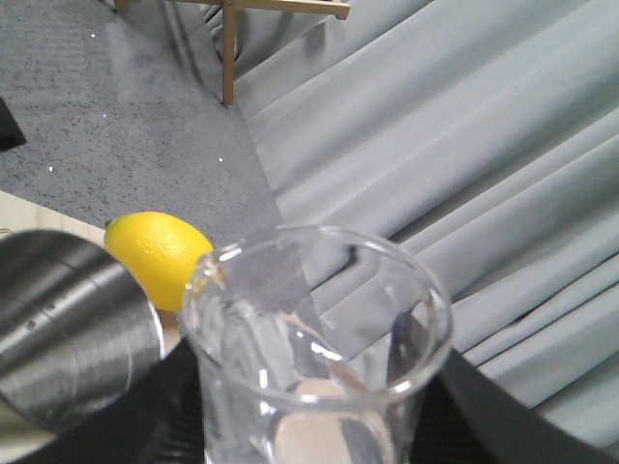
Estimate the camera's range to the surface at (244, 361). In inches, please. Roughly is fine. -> About 4 in.
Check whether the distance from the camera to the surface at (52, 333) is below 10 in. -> Yes.
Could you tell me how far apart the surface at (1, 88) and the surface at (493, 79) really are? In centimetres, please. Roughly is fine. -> Around 62 cm, point to point.
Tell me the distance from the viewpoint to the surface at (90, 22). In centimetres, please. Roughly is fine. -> About 60 cm.
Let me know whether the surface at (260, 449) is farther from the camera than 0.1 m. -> No.
